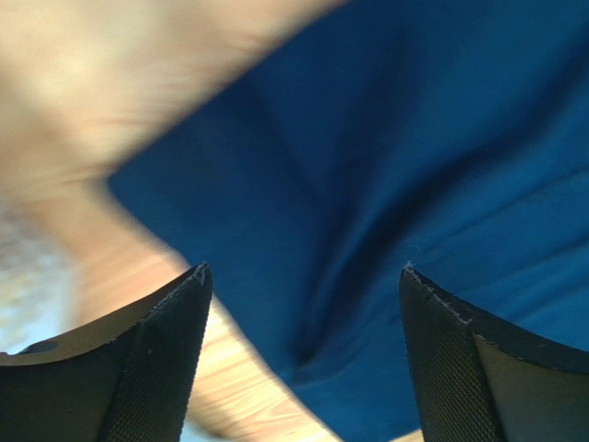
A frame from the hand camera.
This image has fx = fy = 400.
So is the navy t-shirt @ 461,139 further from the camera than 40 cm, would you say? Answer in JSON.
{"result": false}
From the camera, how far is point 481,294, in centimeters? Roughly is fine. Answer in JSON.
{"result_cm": 24}
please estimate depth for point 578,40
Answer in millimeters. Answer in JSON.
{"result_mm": 172}
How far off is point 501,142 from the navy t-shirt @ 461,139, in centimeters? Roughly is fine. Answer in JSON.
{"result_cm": 2}
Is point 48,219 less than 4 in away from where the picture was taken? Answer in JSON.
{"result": false}
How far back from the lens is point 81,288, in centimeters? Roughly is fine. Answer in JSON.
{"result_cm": 23}
